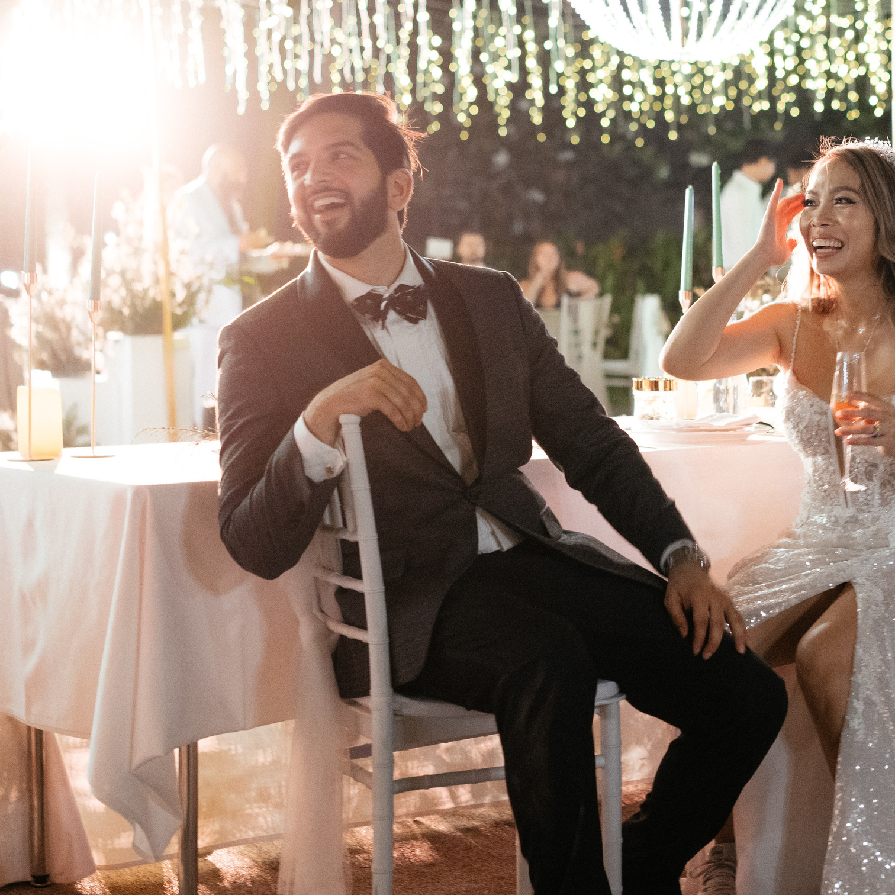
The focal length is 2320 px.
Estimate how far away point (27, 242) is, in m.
4.099
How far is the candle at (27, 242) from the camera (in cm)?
411.0
